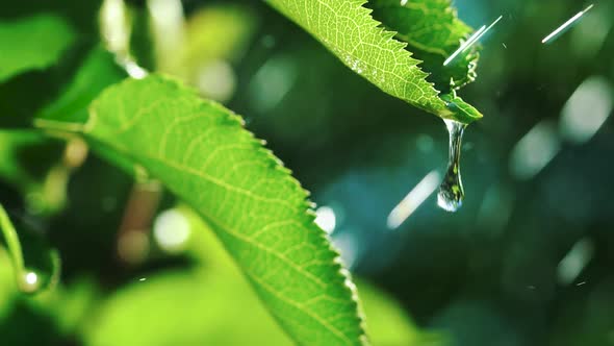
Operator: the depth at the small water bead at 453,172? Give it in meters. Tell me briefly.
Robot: Depth: 0.172 m.
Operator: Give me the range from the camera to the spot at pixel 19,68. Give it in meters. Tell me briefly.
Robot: 0.172 m, roughly.
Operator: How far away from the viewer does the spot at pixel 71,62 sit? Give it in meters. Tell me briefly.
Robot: 0.175 m.
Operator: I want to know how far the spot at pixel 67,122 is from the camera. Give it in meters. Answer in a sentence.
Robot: The spot at pixel 67,122 sits about 0.168 m away.
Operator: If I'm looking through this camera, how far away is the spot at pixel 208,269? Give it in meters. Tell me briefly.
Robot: Somewhere near 0.227 m.
